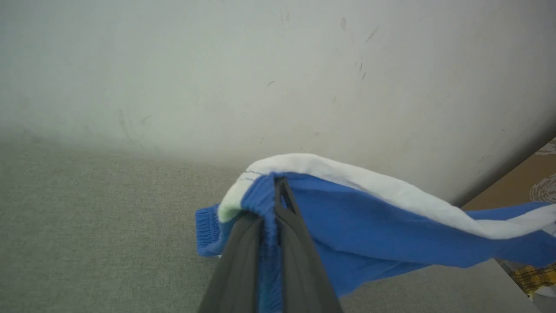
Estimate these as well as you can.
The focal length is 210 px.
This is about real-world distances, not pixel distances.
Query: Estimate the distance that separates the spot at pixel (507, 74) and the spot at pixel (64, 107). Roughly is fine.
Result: 94cm
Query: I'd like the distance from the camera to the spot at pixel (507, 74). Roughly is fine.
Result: 50cm
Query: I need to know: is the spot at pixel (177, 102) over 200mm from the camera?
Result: Yes
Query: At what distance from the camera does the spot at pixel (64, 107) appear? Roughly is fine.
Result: 35cm
